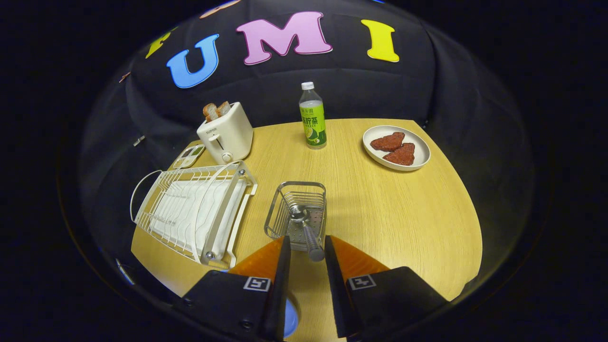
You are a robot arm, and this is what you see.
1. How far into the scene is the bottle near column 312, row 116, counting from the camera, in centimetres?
34.9
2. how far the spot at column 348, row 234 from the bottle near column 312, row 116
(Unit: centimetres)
30.4
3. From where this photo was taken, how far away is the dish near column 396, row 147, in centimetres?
36.1
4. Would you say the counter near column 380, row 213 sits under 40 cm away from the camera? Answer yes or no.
yes
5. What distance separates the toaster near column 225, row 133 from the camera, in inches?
14.1
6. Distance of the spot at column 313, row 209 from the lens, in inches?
10.6
